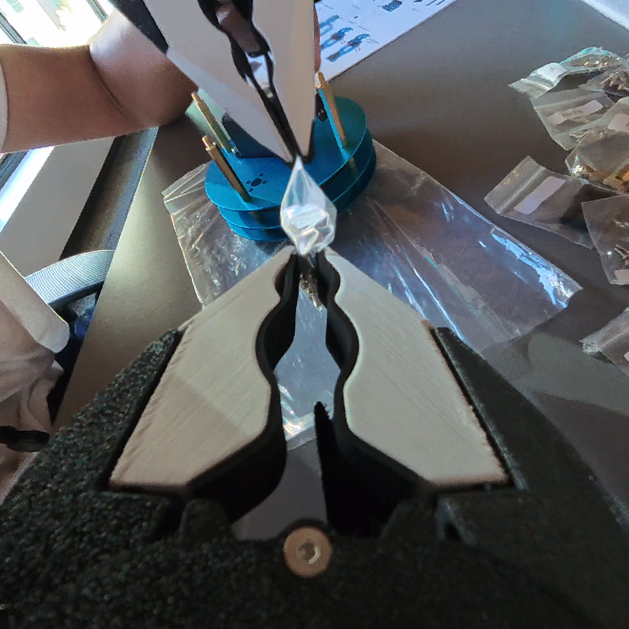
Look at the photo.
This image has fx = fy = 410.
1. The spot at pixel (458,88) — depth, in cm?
~30.9 cm
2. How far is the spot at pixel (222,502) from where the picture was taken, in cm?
~7.0 cm
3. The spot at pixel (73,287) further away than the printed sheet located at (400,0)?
yes
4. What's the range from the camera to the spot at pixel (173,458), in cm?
~6.8 cm
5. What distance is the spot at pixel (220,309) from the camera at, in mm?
~101 mm
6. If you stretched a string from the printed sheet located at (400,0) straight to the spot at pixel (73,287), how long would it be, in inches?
~22.1 in
